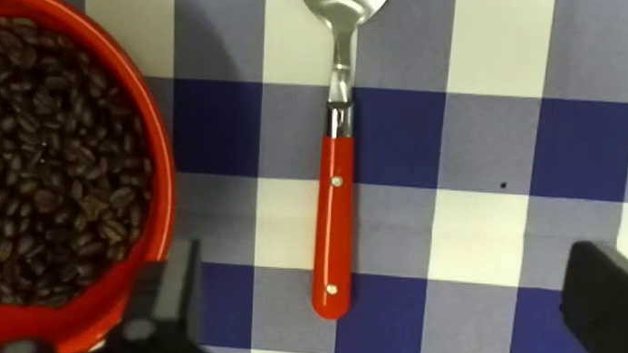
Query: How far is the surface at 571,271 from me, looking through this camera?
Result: 161 millimeters
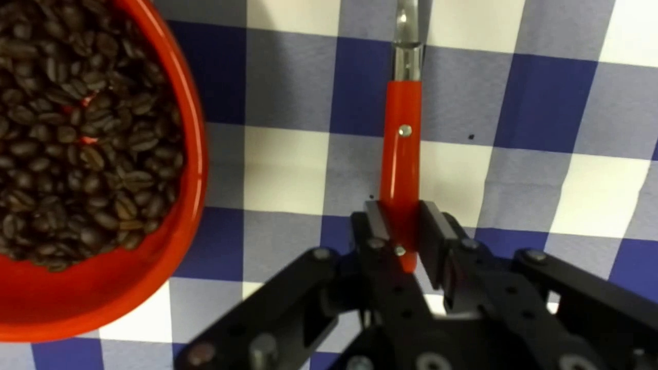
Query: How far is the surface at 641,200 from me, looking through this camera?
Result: 194 millimeters
